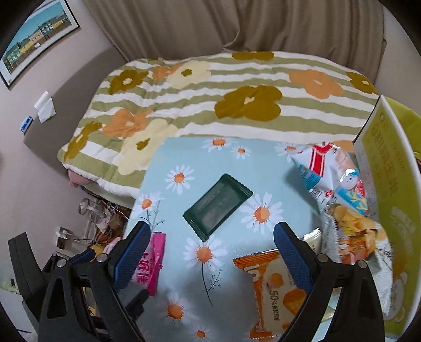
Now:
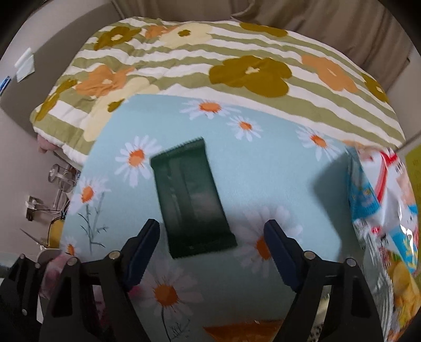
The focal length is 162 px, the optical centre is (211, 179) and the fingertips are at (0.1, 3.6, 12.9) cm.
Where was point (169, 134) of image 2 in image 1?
[197, 162]
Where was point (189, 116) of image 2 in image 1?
[207, 150]
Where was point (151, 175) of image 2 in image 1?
[190, 186]
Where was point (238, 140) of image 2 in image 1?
[237, 159]
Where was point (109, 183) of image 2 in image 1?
[162, 194]
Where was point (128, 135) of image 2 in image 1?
[171, 165]
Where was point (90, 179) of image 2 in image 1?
[148, 194]
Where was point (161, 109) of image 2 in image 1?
[189, 147]
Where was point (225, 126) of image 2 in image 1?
[230, 153]
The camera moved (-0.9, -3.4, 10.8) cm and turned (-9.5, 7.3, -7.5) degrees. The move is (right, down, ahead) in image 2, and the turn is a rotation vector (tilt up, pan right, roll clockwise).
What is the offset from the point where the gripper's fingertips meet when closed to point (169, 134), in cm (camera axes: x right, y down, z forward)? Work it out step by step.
Match in image 1: (197, 162)
Lens distortion: too large to triangulate
Depth ≈ 15.5 cm
Right of the camera ≈ -4.3 cm
Down from the camera ≈ -4.5 cm
Offset = (right, down, depth) − fingertips = (-4.3, -4.5, 15.5) − (0.1, 3.6, 12.9) = (-4.4, -8.1, 2.6) cm
Is that point where the fingertips would close? no
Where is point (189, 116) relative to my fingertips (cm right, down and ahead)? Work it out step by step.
Match in image 1: (207, 150)
Lens distortion: small
Corrected for the turn = (207, 150) rotated by (9.5, -7.3, 7.5) degrees = (191, 119)
Shift in y = 119 − 116 = 3 px, too small to triangulate
Depth ≈ 16.1 cm
Right of the camera ≈ -2.4 cm
Down from the camera ≈ -6.6 cm
Offset = (right, down, depth) − fingertips = (-2.4, -6.6, 16.1) − (0.1, 3.6, 12.9) = (-2.5, -10.2, 3.2) cm
Is that point where the fingertips would close? no
